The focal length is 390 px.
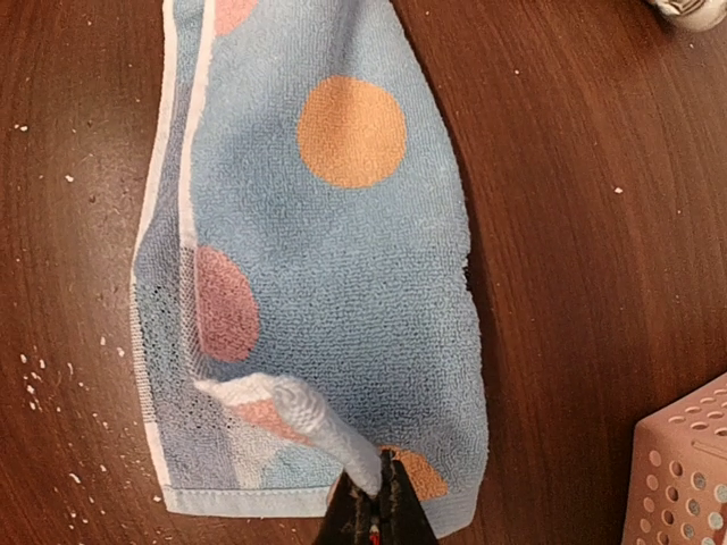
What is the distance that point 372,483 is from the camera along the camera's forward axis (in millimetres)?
81

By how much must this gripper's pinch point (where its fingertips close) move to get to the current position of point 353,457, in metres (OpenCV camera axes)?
(-0.005, -0.009, -0.005)

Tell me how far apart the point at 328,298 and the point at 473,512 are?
11.2 cm

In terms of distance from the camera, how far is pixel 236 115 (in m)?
0.137

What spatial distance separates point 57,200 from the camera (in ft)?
0.442

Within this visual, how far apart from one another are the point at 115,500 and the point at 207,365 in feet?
0.300

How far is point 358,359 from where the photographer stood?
0.464 feet

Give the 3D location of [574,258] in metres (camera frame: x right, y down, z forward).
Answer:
(0.095, -0.006, 0.161)

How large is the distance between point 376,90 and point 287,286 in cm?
8.8

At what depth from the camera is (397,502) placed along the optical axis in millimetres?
69

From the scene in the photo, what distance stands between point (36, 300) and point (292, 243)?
0.128 metres

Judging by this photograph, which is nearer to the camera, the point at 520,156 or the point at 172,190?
the point at 172,190

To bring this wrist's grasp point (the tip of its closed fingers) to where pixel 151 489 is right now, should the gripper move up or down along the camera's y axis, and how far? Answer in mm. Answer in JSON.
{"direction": "down", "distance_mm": 43}

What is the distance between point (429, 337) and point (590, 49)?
0.187 metres

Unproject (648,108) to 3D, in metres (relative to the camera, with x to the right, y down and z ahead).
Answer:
(0.167, -0.097, 0.174)

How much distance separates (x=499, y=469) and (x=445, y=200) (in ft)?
0.398

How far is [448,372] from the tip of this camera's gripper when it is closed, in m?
0.060

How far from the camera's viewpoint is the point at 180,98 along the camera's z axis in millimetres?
140

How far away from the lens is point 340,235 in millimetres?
144

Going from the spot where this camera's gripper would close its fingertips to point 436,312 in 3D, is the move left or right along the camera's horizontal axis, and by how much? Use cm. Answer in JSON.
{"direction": "right", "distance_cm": 2.4}

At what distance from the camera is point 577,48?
6.68 inches

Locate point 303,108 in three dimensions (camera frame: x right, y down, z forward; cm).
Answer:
(-2.6, -6.3, 14.1)

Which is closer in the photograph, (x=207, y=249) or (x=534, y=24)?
(x=207, y=249)

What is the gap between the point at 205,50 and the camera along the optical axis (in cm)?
13.8

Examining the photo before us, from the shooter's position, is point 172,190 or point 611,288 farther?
point 611,288
